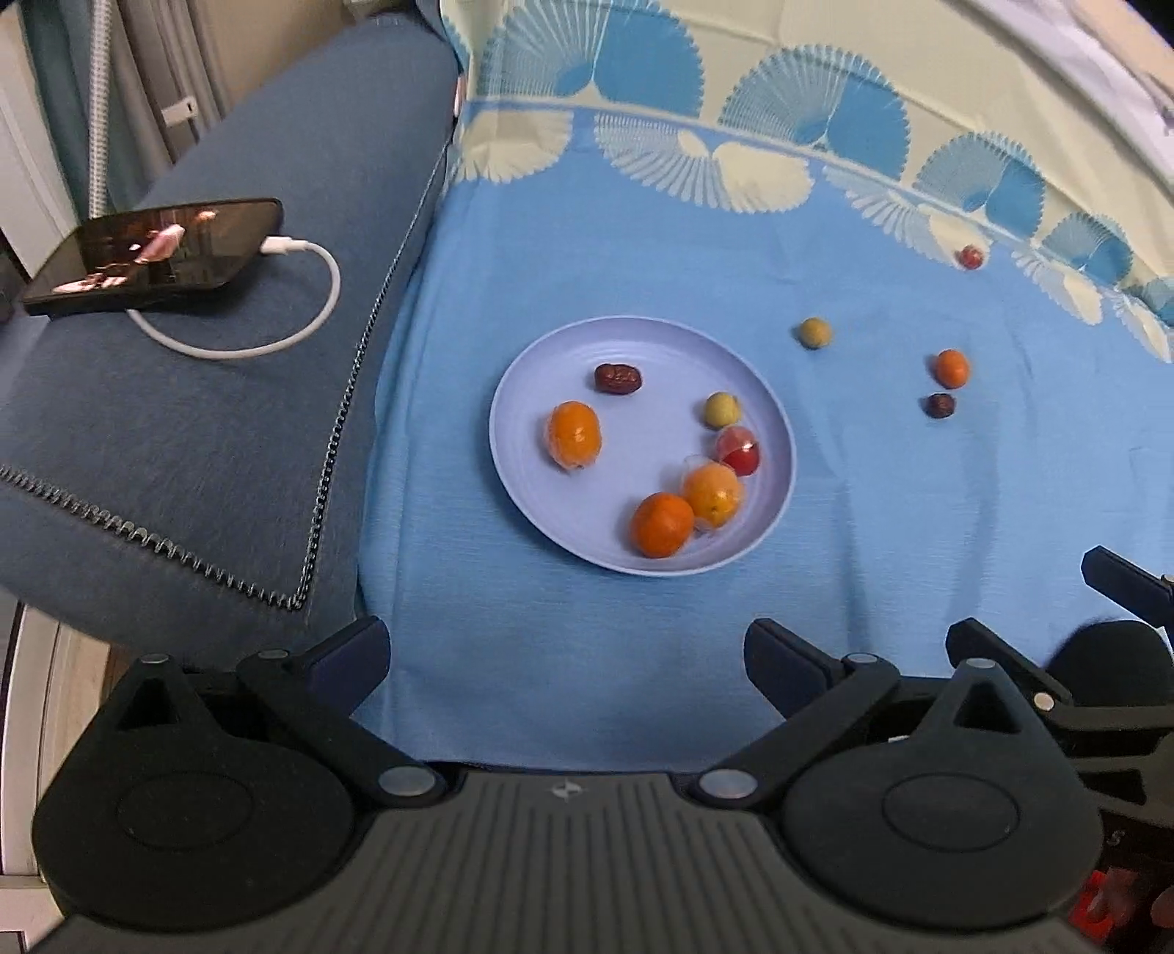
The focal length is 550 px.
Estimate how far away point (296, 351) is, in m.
0.251
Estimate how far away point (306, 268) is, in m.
0.250
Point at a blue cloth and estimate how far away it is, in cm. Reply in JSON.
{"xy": [527, 654], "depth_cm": 29.2}
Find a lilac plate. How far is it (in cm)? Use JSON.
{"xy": [654, 428], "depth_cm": 36.7}
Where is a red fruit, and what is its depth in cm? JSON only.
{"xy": [735, 448], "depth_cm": 34.2}
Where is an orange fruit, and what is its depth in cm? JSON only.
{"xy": [662, 521], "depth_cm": 30.3}
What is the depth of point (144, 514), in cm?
16.8
